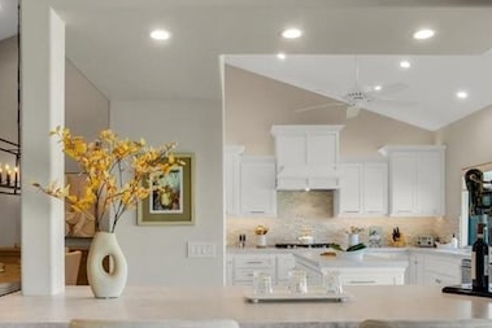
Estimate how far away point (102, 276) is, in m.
1.928
